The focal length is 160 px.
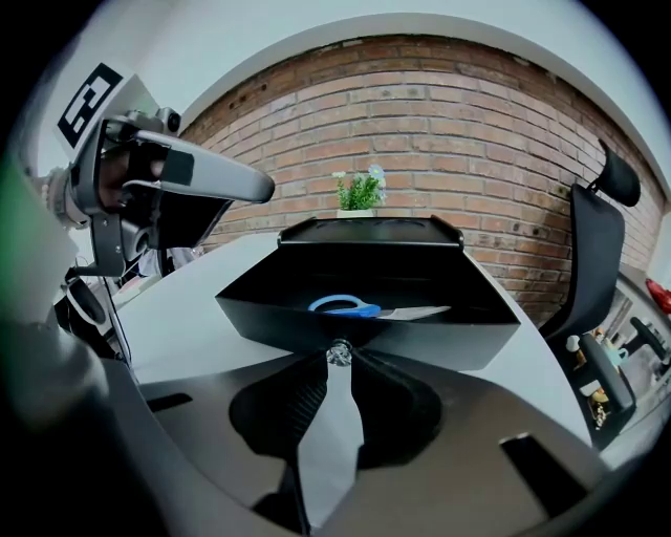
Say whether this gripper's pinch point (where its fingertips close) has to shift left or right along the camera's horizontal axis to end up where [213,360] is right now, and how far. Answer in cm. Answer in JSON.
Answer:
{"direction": "left", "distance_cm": 12.9}

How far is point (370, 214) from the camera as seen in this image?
1.387 feet

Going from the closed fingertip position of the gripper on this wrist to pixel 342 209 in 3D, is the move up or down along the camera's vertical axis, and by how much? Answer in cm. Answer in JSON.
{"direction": "up", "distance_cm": 23.8}

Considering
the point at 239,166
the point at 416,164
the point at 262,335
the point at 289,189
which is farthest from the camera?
the point at 289,189

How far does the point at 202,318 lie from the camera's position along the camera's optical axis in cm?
19.1

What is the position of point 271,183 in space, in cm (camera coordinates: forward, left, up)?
(9.9, 4.9, 6.2)

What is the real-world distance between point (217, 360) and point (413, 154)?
65.6cm

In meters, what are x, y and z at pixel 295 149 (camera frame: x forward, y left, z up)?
(0.502, 0.167, 0.455)

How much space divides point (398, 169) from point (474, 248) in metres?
0.40

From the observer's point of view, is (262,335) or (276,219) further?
(276,219)

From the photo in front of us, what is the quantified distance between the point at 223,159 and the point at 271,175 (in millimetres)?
640

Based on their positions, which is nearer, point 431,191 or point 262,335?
point 262,335

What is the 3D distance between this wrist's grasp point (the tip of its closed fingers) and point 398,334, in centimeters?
5.0

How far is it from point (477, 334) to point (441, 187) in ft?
1.70

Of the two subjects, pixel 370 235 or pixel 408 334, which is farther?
pixel 370 235

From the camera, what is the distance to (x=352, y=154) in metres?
0.47

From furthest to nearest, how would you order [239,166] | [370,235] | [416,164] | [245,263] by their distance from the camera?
[416,164], [245,263], [370,235], [239,166]

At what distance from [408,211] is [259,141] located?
66.4 cm

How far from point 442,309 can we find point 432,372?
0.12 m

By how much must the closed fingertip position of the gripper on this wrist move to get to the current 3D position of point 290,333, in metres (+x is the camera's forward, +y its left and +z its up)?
(0.023, 0.035, -0.002)

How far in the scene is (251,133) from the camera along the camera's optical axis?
50.2 centimetres

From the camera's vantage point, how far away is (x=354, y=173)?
494 mm

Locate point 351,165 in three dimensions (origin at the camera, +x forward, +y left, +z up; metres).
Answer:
(0.483, -0.043, 0.359)

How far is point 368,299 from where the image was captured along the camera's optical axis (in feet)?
0.62

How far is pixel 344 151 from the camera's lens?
467mm

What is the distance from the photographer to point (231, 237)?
80.4 centimetres

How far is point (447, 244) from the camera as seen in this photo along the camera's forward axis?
0.534ft
